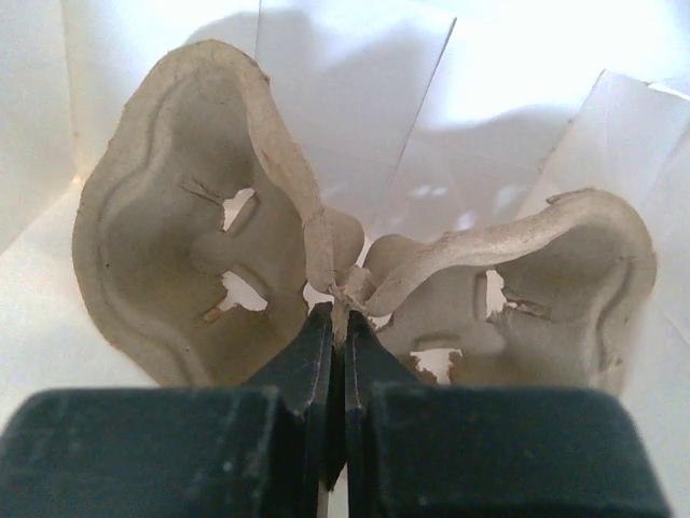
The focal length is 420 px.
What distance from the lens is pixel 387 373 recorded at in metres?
0.082

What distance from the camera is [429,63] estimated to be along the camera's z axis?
174mm

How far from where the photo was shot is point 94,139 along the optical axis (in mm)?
196

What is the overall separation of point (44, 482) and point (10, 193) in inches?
9.28

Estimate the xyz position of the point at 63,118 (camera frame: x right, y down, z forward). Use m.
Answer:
(-0.129, -0.064, 0.189)

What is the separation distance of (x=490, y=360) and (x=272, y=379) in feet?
0.366

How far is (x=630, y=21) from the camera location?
6.49 inches

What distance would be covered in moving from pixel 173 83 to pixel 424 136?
0.111 metres

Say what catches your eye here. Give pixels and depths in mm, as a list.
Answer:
- pulp cup carrier [195,216]: 158 mm

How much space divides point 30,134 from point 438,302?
19.8 centimetres

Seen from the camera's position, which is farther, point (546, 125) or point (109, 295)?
point (546, 125)

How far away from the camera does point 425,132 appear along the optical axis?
192 mm

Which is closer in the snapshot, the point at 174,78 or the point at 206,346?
the point at 174,78

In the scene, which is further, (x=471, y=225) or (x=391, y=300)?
(x=471, y=225)

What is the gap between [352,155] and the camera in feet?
0.655

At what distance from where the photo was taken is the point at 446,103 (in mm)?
184

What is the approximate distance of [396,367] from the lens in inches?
3.37

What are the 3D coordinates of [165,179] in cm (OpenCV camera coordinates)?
(-6.1, -2.7, 14.2)
